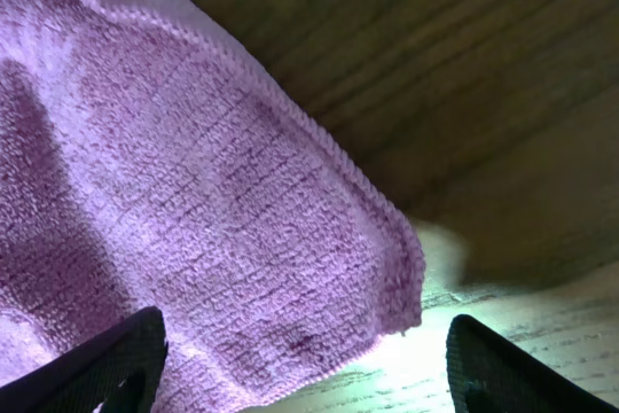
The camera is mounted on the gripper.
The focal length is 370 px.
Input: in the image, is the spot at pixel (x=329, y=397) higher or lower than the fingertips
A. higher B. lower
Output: B. lower
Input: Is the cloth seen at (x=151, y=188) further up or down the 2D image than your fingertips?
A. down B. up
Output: B. up
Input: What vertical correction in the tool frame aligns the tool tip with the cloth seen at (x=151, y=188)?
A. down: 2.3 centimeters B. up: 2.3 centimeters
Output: B. up: 2.3 centimeters
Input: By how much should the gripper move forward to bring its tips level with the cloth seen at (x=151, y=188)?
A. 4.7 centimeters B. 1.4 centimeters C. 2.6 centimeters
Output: A. 4.7 centimeters
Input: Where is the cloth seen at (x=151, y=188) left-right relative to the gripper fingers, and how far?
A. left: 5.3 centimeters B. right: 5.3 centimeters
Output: A. left: 5.3 centimeters
